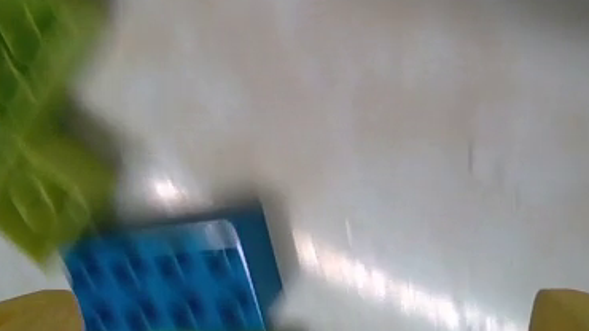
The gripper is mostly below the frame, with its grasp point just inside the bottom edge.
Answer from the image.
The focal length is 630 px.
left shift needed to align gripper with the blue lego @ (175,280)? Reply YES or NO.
YES

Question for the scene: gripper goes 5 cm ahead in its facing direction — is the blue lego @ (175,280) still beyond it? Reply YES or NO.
YES

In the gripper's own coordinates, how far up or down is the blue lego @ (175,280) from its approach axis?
6.3 cm down

